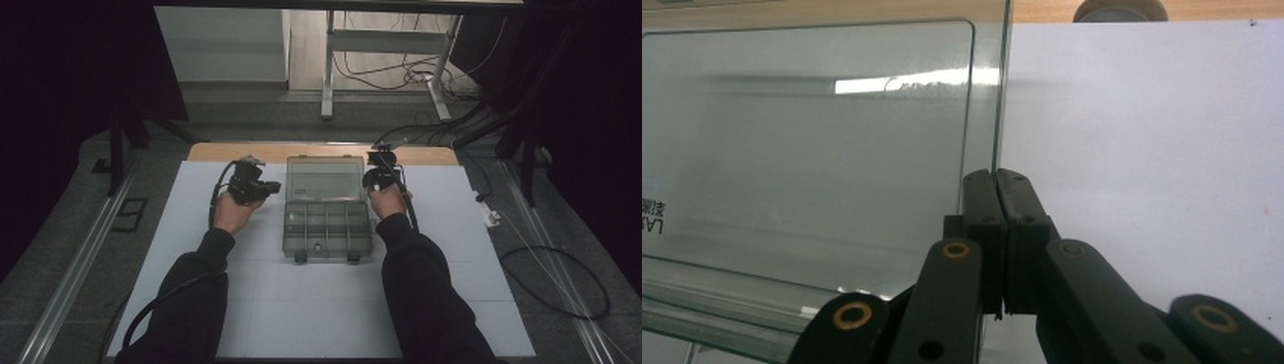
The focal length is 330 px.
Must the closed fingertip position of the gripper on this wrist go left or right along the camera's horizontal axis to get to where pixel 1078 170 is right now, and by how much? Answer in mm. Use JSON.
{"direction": "right", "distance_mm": 44}

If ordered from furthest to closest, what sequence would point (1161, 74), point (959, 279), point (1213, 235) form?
point (1161, 74), point (1213, 235), point (959, 279)

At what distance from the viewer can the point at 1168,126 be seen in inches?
5.79

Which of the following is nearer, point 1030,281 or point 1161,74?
point 1030,281

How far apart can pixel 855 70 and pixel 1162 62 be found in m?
0.160

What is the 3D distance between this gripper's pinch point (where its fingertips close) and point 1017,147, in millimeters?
54

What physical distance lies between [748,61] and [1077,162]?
0.690ft

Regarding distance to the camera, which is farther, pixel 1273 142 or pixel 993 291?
pixel 1273 142

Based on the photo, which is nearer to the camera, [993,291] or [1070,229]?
[993,291]

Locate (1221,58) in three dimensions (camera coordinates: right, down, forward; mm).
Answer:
(119, -57, 150)

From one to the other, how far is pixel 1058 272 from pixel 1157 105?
4.84 inches

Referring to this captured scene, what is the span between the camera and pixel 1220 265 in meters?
0.129

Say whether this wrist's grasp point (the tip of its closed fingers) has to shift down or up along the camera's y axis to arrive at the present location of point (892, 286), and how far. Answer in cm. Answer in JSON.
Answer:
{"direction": "down", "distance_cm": 4.1}

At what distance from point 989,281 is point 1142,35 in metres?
0.151

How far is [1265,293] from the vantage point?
0.124m

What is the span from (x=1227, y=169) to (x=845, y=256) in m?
0.176

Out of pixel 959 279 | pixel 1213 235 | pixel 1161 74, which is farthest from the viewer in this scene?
pixel 1161 74

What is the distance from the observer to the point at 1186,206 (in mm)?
137

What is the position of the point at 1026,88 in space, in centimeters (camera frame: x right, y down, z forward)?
(3.3, -4.7, 16.5)

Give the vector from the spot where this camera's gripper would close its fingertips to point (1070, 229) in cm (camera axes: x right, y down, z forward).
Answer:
(3.9, 1.5, 3.2)

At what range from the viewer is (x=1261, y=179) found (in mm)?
134

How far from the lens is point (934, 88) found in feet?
0.570

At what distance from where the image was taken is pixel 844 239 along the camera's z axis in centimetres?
16.5

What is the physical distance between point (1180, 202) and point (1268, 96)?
0.061 meters

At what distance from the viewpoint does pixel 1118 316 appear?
5.3cm

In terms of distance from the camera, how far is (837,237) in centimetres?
16.6

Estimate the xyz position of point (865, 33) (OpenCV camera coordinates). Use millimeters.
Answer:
(-58, -87, 194)
